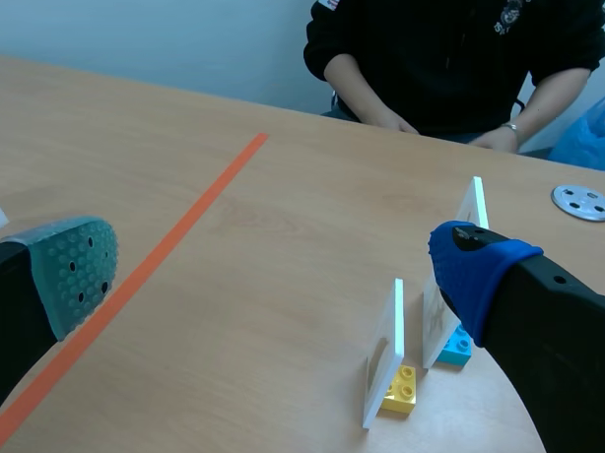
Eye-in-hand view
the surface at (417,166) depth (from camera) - 0.579 meters
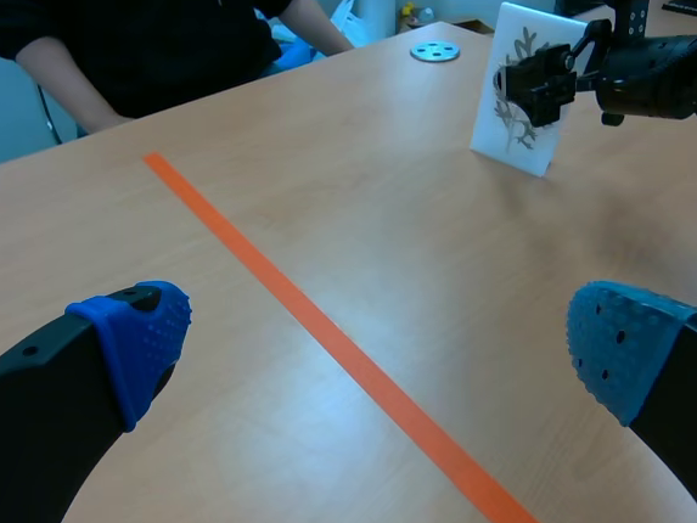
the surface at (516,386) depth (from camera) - 0.327 meters
